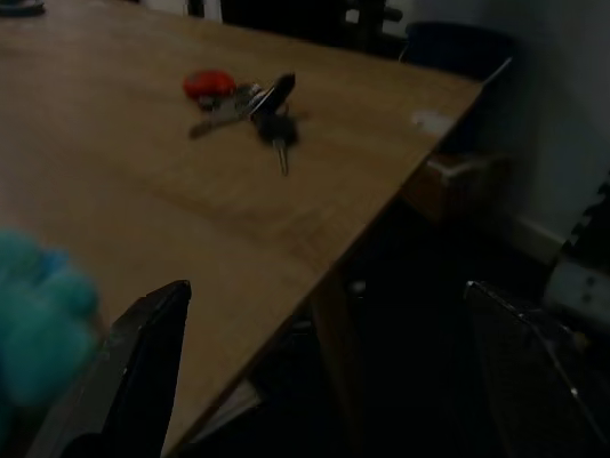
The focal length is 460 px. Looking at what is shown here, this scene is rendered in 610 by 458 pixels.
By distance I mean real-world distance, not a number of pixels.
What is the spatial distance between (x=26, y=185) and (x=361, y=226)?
213 millimetres

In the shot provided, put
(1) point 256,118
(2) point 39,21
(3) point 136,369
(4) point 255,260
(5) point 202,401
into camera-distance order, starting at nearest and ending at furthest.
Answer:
(3) point 136,369, (5) point 202,401, (4) point 255,260, (1) point 256,118, (2) point 39,21

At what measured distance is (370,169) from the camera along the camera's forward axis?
0.327 metres

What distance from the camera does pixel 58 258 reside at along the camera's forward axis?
0.181 metres

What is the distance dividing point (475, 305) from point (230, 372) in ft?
0.394

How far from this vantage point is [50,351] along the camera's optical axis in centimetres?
12.9

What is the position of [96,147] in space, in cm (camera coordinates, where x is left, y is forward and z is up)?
(15.2, 32.7, 5.9)

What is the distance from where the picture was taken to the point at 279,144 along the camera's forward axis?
0.341m

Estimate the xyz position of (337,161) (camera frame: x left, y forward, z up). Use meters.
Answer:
(-0.023, 0.333, 0.049)

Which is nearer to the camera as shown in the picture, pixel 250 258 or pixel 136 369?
pixel 136 369

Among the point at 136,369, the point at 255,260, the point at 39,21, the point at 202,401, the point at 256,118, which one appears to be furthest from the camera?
the point at 39,21

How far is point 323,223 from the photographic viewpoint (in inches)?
10.81

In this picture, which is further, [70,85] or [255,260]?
[70,85]

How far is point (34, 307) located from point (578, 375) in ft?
0.475

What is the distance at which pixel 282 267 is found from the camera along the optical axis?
0.793ft

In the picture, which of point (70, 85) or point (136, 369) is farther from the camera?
point (70, 85)

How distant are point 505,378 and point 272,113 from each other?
1.017 ft

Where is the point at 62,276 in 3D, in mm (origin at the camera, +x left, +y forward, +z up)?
(92, 167, -18)

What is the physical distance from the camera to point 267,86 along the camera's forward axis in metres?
0.437

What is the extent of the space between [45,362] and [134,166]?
0.670 ft

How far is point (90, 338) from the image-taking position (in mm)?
145

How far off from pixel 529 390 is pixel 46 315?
5.22 inches

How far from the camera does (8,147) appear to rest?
31.8 centimetres
